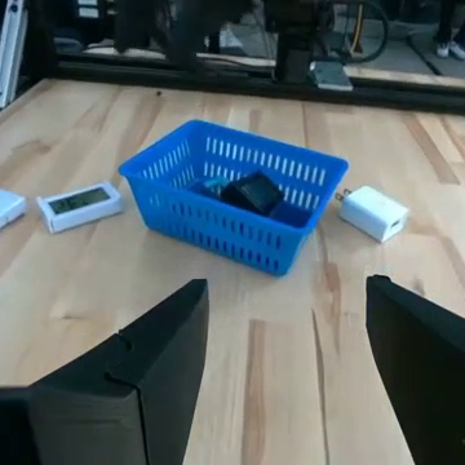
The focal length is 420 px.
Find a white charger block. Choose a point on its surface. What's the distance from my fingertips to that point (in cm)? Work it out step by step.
Where the fingertips would meet: pixel (297, 300), depth ≈ 10.9 cm
White charger block: pixel (373, 212), depth ≈ 35.8 cm
Ahead = object depth − fingertip depth = 35.8 − 10.9 = 24.9 cm
Right of the fingertips ≈ 8.9 cm
Down from the fingertips ≈ -3.2 cm
Straight-line distance = √(ahead² + right² + down²) = √(24.9² + 8.9² + (-3.2)²) = 26.6 cm
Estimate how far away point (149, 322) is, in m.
0.079
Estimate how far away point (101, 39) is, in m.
1.567
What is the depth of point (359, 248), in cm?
35.4
